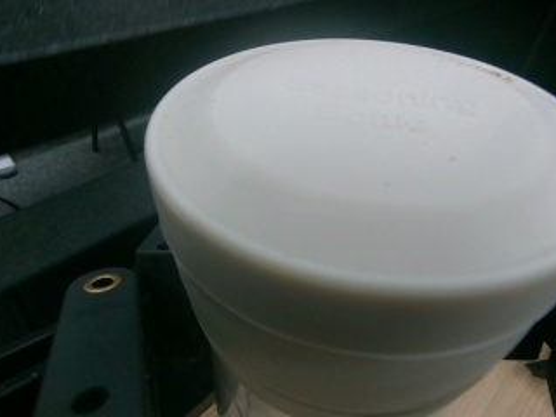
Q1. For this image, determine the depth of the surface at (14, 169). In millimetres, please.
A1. About 1505 millimetres

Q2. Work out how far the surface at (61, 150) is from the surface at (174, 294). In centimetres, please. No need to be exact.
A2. About 180 centimetres

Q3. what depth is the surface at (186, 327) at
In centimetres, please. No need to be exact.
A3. About 9 centimetres

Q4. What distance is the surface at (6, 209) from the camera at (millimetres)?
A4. About 1377 millimetres

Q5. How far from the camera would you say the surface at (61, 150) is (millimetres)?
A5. About 1632 millimetres

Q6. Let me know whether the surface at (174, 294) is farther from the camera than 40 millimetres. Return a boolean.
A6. True

